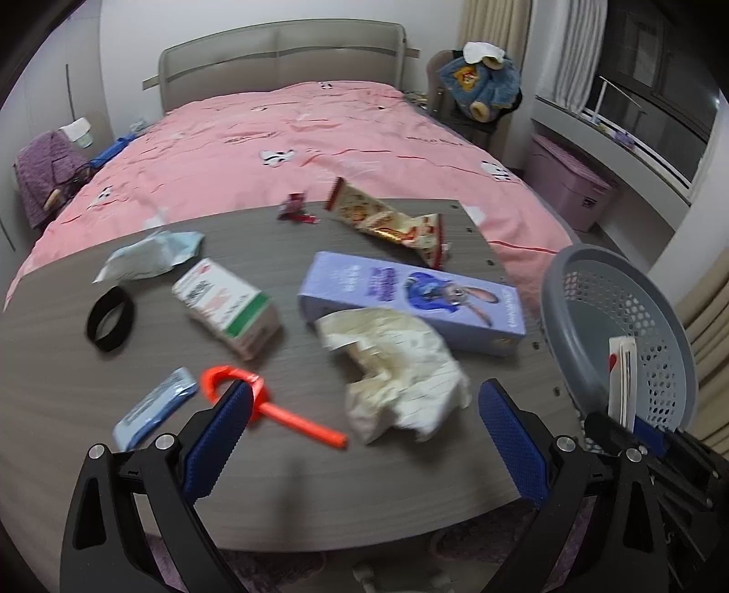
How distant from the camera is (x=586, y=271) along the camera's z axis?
27.4cm

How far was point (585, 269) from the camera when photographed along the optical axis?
273mm

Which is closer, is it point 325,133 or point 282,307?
point 282,307

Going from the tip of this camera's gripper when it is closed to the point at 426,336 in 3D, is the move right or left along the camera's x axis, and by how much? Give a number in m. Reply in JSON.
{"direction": "right", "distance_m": 0.034}

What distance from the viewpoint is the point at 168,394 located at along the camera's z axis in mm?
147

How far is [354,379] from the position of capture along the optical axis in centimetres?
17.2

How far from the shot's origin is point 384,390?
13.4cm

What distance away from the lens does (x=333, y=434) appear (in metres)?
0.143

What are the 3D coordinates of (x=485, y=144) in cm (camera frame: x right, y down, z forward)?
(88.9, -124.5, 168.2)

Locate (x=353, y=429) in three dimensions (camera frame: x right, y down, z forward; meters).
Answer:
(-0.007, 0.069, 0.153)

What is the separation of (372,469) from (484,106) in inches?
60.14

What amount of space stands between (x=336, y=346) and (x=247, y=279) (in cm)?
11.3

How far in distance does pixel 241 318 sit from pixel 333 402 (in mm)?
76

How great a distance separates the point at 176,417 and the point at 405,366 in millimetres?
150

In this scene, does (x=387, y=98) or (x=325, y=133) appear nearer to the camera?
(x=325, y=133)

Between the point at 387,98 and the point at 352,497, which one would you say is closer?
the point at 352,497

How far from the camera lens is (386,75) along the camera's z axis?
155.4 cm

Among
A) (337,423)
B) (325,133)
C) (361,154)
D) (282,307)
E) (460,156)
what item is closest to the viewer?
(337,423)

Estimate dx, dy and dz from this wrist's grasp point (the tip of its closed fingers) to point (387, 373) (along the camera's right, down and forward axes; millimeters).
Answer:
(12, -2, 14)

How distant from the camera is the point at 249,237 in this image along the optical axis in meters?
0.249

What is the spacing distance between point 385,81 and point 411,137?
1498 millimetres

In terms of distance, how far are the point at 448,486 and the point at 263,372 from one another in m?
0.134

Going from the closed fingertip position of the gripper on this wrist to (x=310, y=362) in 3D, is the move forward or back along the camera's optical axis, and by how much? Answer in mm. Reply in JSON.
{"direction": "forward", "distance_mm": 47}

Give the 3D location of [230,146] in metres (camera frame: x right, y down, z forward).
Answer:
(-0.352, -0.431, 0.577)

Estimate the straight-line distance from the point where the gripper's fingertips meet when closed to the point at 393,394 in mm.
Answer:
15

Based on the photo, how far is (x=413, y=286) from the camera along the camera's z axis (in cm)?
18.0

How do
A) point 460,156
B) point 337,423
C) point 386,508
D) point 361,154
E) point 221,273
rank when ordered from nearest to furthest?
point 386,508 → point 337,423 → point 221,273 → point 361,154 → point 460,156
